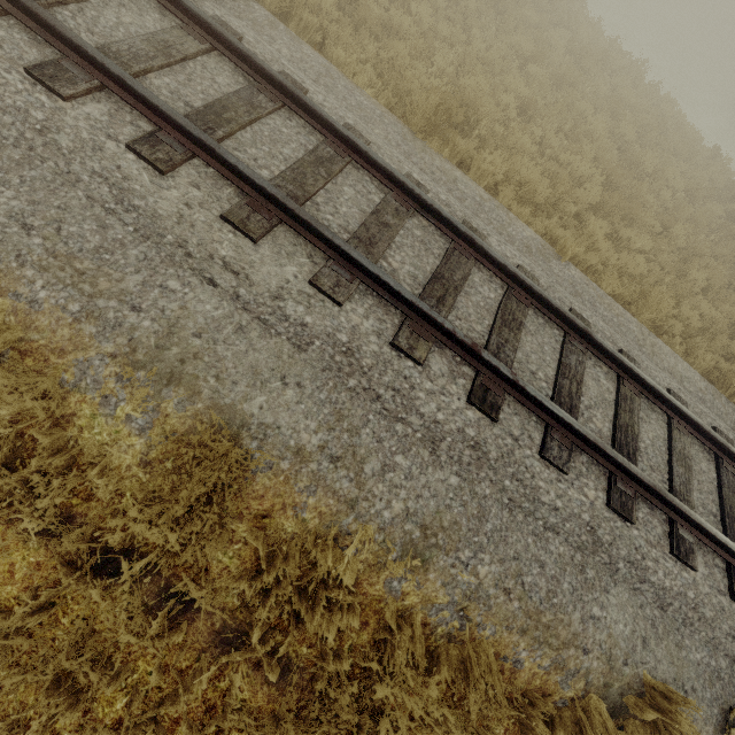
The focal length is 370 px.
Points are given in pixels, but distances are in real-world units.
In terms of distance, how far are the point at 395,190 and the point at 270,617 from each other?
15.0ft

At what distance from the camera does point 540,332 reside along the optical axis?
4.79 m

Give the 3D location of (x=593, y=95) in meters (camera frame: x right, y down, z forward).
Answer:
(6.90, -8.30, 11.23)

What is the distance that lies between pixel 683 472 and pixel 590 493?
185 centimetres

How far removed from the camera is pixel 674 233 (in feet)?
27.5

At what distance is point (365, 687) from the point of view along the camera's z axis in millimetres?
2943

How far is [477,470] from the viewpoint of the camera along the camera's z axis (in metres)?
3.66

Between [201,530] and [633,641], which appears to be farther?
[633,641]

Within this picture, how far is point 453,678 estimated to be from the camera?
301cm

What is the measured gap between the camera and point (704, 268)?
8.82m

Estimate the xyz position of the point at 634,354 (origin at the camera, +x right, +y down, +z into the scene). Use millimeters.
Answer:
(4042, -200, 5562)

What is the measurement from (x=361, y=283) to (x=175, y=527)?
2.68 metres

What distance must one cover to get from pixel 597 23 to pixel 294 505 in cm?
2249

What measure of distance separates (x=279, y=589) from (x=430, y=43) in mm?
9947

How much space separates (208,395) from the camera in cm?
292

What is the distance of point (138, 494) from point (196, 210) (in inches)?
96.5

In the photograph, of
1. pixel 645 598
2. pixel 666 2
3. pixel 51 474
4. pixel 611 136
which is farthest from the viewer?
pixel 666 2

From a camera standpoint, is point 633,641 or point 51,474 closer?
point 51,474

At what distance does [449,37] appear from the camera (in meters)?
8.37

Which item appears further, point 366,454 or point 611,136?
point 611,136

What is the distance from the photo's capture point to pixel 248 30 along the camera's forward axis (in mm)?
4859

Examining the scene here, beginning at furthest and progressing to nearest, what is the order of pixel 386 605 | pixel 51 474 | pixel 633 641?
pixel 633 641
pixel 386 605
pixel 51 474

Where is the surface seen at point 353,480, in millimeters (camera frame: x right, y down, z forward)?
(-122, 960, 3119)
